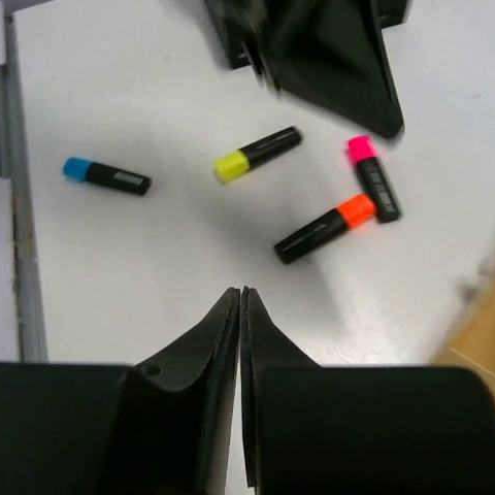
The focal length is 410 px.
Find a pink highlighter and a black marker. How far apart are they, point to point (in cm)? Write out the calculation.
Pink highlighter: pixel (368, 170), depth ≈ 41.5 cm
Black marker: pixel (85, 170), depth ≈ 45.5 cm
Difference across the image ≈ 30.9 cm
Depth difference = 45.5 − 41.5 = 4.0 cm
Distance = √(difference across the image² + depth difference²) = √(30.9² + 4.0²) = 31.2 cm
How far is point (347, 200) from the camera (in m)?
0.418
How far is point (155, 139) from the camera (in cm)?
48.9
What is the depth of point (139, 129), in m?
0.501
